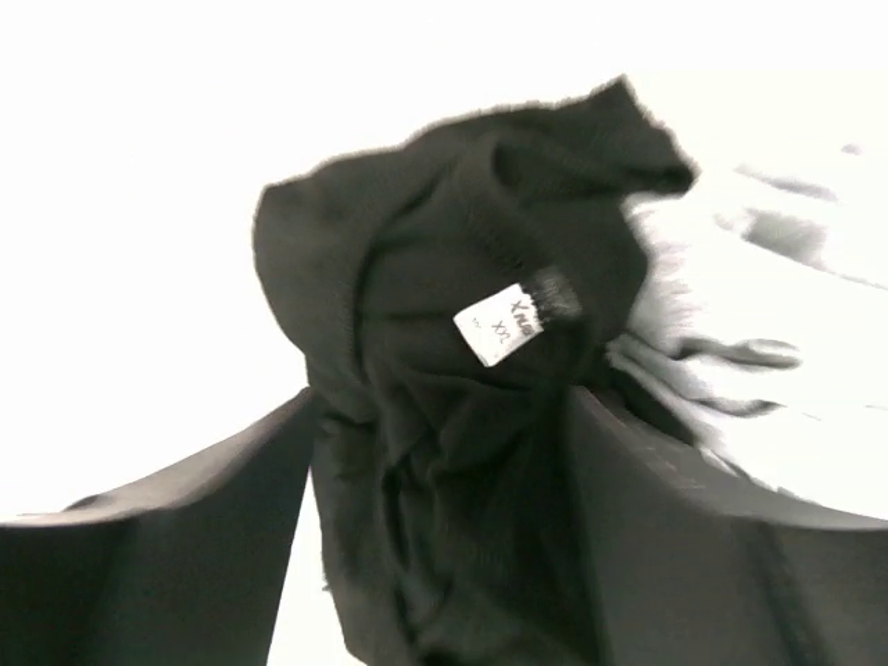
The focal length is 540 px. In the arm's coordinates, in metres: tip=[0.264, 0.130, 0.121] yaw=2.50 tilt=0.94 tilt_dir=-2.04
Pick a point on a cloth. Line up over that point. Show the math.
Cloth: at (454, 568)
Where the gripper would land: (440, 404)
Error right in the image ~ 0.004 m
Error up in the image ~ -0.043 m
Image right, in the arm's axes = (cos(yaw), sin(yaw)) = (cos(2.50), sin(2.50)) = (-0.801, 0.598)
Image up, in the arm's axes = (-sin(yaw), cos(yaw)) = (-0.598, -0.801)
Move = error right * image right + error up * image up = 0.004 * (-0.801, 0.598) + (-0.043) * (-0.598, -0.801) = (0.023, 0.037) m
Target = tip + move = (0.264, 0.130) + (0.023, 0.037) = (0.287, 0.167) m
Length of the move = sqrt(0.023**2 + 0.037**2) = 0.044 m
Lined up to begin with (within 0.02 m)? 0.044 >= 0.02, so no
